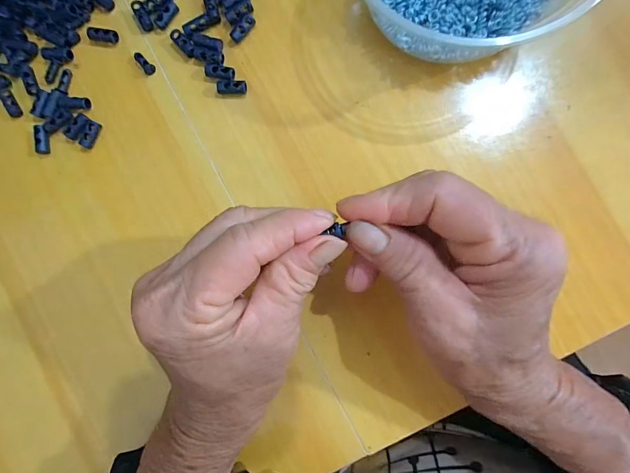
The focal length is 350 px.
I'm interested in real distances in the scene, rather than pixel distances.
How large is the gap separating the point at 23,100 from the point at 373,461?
36.4 centimetres

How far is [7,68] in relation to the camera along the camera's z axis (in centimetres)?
23.2

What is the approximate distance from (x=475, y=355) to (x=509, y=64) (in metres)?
0.180

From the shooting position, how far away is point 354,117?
0.721 ft

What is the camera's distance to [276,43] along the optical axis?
22.5 centimetres

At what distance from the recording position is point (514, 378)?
143 millimetres

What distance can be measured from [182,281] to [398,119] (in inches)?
6.36

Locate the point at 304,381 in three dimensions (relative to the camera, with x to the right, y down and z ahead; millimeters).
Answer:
(-7, 92, 219)

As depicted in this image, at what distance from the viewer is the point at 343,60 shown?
222 millimetres

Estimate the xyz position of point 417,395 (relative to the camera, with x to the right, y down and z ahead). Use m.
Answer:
(0.062, 0.096, 0.211)

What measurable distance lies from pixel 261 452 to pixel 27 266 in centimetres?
19.7

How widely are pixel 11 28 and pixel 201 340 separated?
25.6cm

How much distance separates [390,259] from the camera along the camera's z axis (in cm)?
15.2

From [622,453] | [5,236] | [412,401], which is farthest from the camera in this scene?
[5,236]

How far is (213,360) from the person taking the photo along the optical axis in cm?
13.9

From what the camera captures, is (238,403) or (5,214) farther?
(5,214)

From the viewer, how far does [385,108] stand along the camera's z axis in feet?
0.719

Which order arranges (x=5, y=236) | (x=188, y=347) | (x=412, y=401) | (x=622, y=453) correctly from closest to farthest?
(x=188, y=347)
(x=622, y=453)
(x=412, y=401)
(x=5, y=236)

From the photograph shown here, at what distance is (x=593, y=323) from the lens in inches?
8.14

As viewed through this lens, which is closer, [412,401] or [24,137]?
[412,401]

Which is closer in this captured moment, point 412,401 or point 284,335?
point 284,335

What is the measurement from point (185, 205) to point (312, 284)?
0.383 ft

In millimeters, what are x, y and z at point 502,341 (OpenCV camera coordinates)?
(73, 41, 136)
